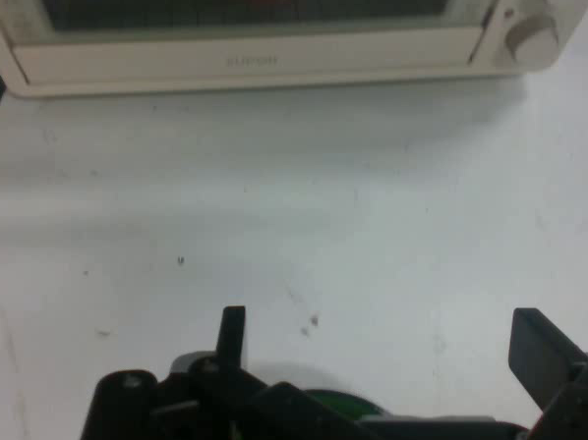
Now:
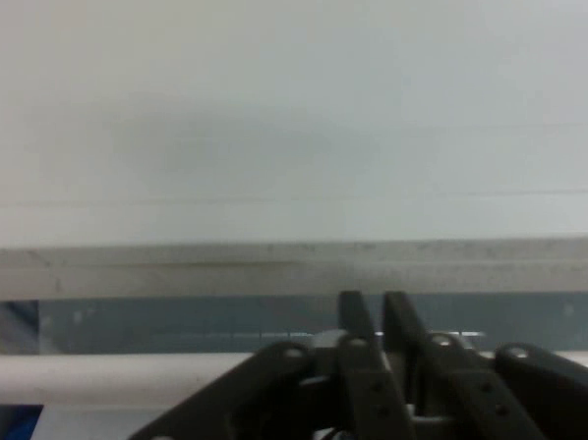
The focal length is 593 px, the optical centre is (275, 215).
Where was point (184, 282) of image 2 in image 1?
out of view
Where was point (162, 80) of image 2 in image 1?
out of view
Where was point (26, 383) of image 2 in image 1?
out of view
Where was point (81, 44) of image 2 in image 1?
out of view
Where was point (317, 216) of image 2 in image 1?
out of view
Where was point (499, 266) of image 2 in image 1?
out of view
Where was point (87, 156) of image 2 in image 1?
out of view
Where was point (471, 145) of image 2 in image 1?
out of view
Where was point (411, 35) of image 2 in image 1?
out of view
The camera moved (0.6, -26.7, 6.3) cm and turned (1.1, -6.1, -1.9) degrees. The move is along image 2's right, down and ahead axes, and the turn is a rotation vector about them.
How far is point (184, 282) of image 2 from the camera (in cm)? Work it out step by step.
In image 1: out of view, so can't triangulate
Estimated depth ≈ 26.3 cm
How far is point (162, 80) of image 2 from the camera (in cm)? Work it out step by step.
In image 1: out of view, so can't triangulate
Estimated depth ≈ 28.3 cm
